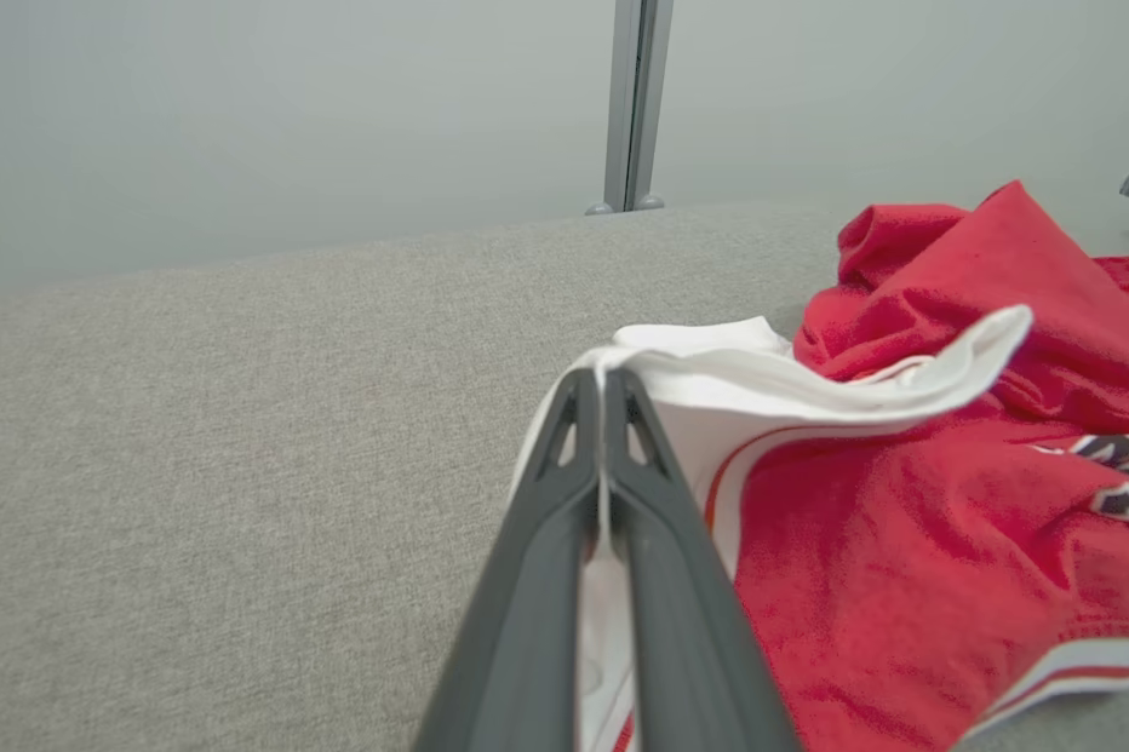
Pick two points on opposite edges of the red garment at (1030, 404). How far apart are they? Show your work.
Physical span: about 15.7 cm
Endpoints: (968, 214), (1124, 686)
Span in pixels = sqrt((1124 - 968)^2 + (686 - 214)^2) = 497 px
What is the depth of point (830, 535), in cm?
16.3
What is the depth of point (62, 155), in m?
0.521
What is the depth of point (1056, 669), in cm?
15.5
